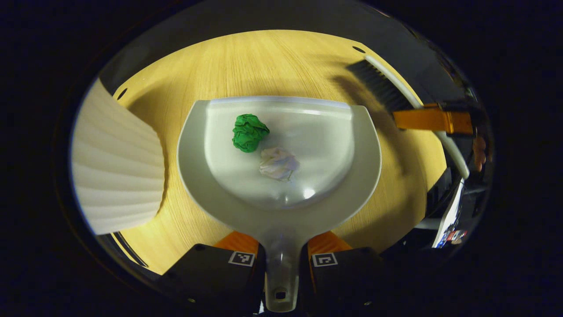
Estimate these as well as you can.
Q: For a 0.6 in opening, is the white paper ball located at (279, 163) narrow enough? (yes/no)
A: No
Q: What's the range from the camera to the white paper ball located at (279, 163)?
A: 0.131 m
